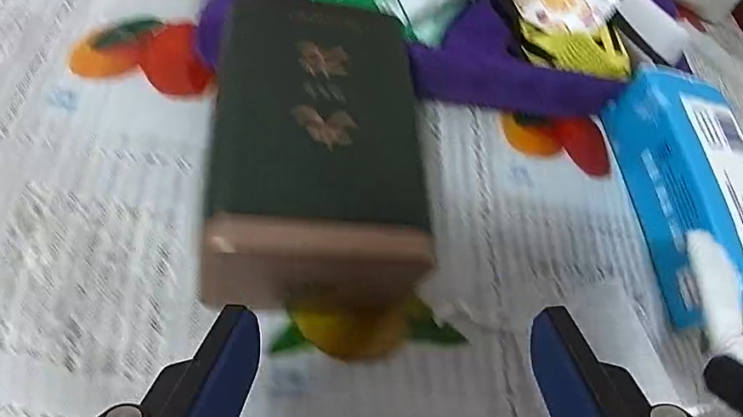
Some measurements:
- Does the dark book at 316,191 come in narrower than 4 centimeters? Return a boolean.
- False
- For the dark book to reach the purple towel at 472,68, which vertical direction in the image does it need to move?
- Up
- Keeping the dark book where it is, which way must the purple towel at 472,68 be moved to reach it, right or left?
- Left
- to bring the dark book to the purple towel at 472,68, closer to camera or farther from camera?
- Farther
